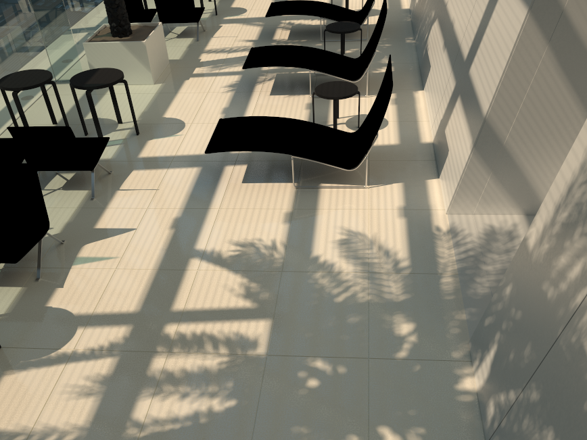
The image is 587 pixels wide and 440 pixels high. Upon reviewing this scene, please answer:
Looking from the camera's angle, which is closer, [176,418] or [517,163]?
[176,418]

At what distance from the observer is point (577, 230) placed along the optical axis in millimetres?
3390

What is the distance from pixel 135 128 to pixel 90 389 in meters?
4.70

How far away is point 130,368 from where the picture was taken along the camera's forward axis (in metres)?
4.63

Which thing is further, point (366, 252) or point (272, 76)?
point (272, 76)

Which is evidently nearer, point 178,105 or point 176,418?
point 176,418

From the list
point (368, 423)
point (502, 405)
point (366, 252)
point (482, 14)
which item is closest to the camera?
point (502, 405)

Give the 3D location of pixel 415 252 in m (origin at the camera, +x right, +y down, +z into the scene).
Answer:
(1.19, 0.32, 5.78)

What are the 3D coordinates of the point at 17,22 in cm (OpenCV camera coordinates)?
(-403, -282, 937)

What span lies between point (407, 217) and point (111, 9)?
244 inches

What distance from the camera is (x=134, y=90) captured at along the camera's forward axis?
986 cm

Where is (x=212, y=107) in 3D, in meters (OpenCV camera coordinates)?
(-1.18, -1.61, 9.14)

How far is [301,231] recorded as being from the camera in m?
6.20

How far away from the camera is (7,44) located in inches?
357

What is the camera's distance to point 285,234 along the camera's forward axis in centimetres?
616

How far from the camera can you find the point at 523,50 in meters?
5.43

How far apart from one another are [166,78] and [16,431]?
23.7 ft

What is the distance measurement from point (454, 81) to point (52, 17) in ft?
20.7

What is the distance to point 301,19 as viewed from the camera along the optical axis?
12649 millimetres

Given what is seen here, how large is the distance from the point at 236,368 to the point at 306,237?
1.92 m

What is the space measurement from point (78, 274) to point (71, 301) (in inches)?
16.1

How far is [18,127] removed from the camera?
6.58 metres

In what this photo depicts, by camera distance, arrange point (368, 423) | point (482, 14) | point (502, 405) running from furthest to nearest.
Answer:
point (482, 14) > point (368, 423) > point (502, 405)
